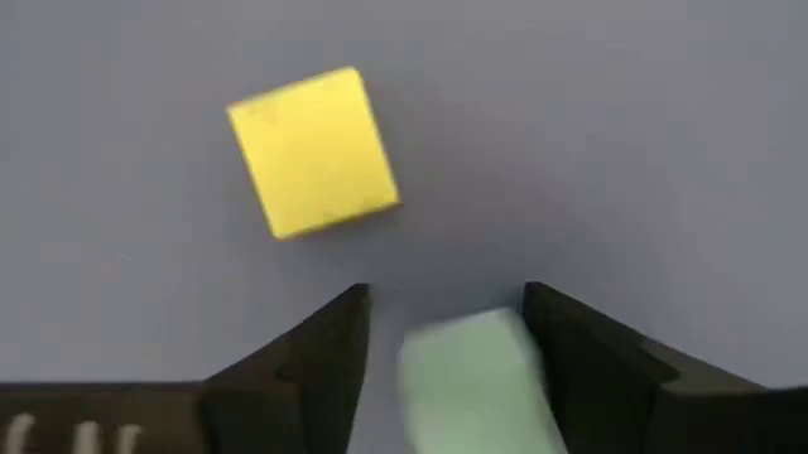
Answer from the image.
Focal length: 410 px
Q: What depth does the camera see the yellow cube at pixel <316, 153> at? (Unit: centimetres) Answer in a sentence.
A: Seen from the camera, the yellow cube at pixel <316, 153> lies at a depth of 9.1 centimetres.
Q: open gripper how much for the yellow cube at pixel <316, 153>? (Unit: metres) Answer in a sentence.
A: The width across the yellow cube at pixel <316, 153> works out to 0.031 metres.
